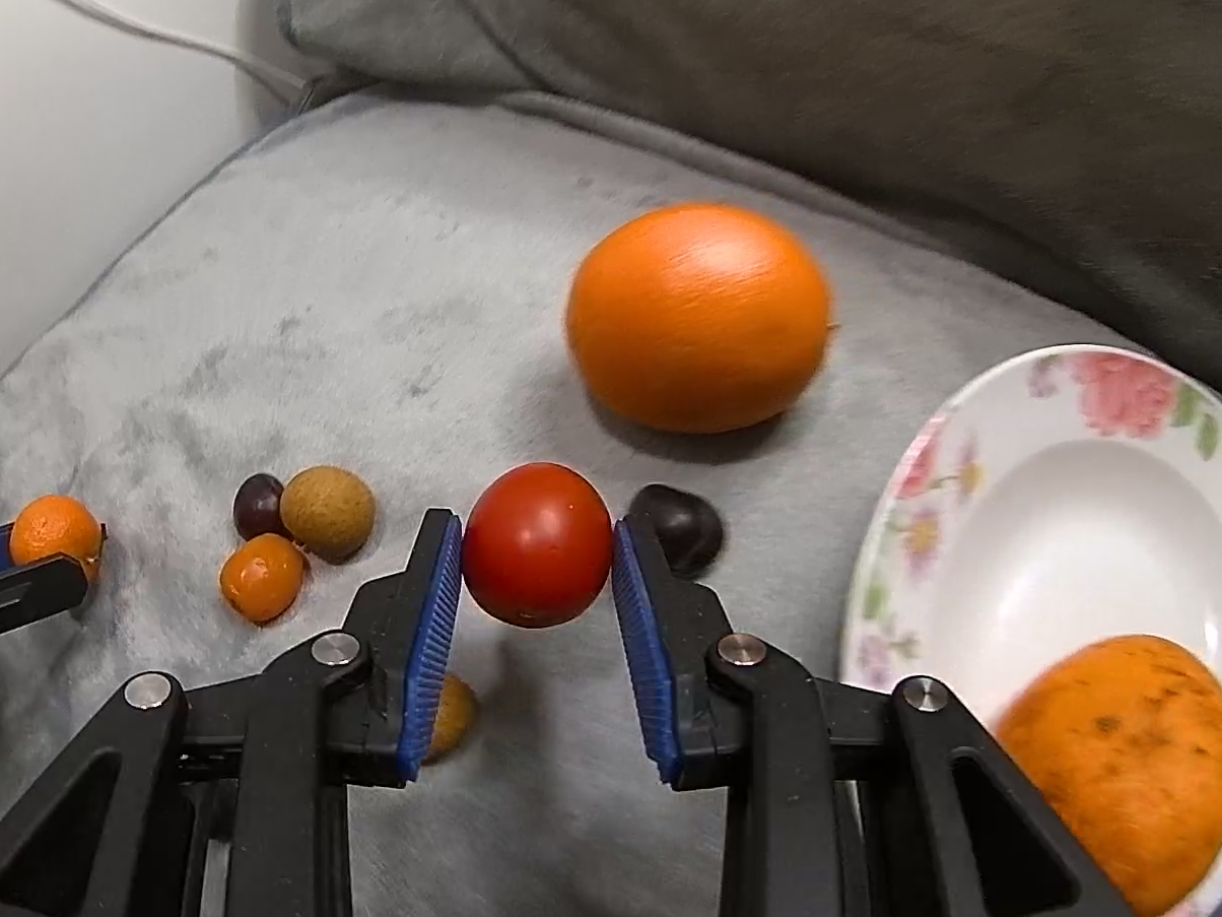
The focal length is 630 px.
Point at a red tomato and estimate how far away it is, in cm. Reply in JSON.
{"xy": [539, 530], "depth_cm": 11.1}
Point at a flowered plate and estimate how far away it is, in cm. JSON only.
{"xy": [1053, 439], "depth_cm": 13.3}
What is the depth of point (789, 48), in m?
0.199
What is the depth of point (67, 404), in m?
0.258
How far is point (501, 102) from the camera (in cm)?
33.8
